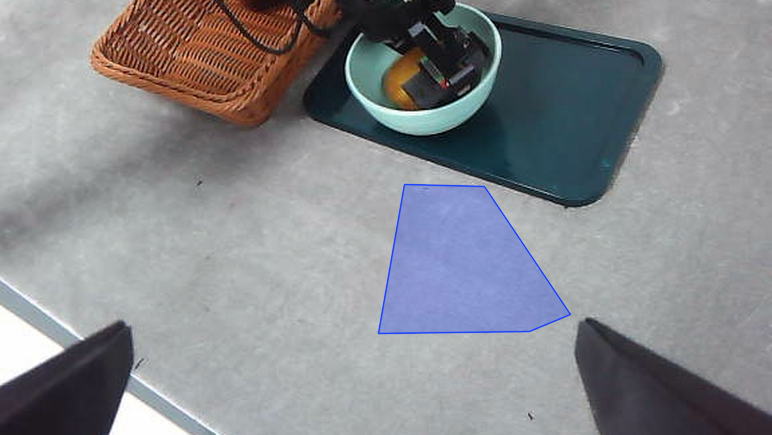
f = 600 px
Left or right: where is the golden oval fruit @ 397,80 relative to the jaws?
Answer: Right.
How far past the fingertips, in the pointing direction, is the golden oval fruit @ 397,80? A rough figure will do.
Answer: ~37 cm.
